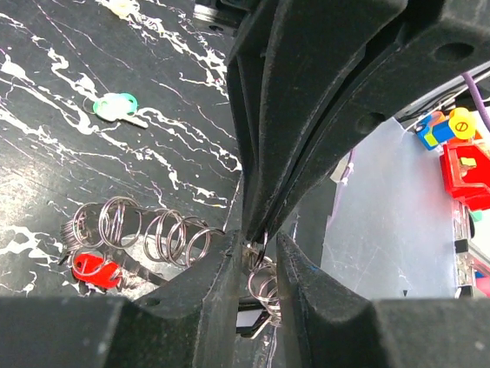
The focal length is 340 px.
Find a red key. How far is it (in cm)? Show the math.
Location: (88, 269)
Opposite edges: (74, 263), (120, 279)
Size in the image = sqrt((120 - 74)^2 + (279 - 263)^2) = 49 px
Physical size ≈ 4.0 cm
Depth = focal length * physical size / size in the image = 340 * 4.0 / 49 = 27.8 cm
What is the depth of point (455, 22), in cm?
6.6
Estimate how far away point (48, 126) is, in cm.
31.4
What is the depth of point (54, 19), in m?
0.352
